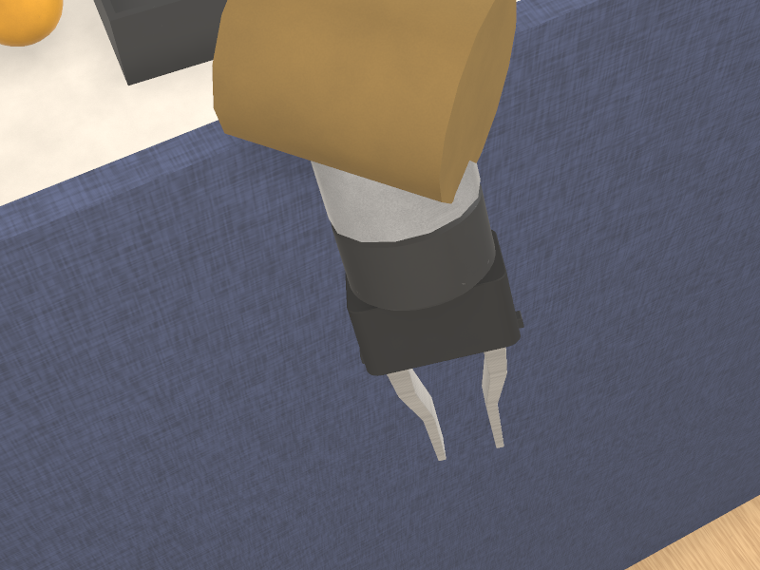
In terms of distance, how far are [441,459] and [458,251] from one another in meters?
0.149

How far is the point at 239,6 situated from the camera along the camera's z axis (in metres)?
0.477

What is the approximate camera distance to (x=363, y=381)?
0.799 m

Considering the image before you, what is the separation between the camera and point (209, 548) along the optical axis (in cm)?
88.6

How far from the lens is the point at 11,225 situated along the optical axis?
52.6 centimetres

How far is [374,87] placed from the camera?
465mm

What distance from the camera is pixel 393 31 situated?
0.463 meters

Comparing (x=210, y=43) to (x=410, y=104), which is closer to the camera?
(x=410, y=104)

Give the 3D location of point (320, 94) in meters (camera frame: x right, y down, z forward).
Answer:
(-0.024, -0.078, 0.473)

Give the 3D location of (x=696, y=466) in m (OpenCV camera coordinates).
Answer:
(0.387, 0.222, 1.402)

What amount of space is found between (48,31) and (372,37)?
62.1 cm

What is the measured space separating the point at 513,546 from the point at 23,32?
74.2 centimetres

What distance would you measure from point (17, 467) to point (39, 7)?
466mm

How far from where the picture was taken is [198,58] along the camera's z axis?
1.000 metres

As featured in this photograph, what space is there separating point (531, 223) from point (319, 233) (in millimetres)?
171

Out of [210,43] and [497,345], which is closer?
[497,345]

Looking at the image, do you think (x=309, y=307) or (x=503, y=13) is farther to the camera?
(x=309, y=307)

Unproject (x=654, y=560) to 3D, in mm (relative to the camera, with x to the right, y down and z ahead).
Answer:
(391, 393, 1642)

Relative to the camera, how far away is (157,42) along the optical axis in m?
0.968

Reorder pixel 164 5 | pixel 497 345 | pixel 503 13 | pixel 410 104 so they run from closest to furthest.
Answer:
pixel 410 104 → pixel 503 13 → pixel 497 345 → pixel 164 5

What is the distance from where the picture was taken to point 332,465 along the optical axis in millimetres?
880

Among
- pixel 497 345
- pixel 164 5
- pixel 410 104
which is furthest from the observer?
pixel 164 5

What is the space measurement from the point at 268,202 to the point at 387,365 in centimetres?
10.5
